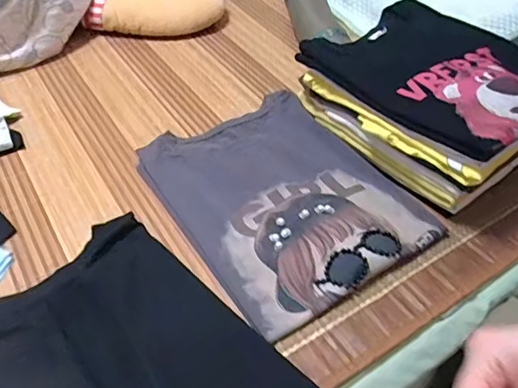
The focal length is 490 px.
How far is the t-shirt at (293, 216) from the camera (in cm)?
66.5
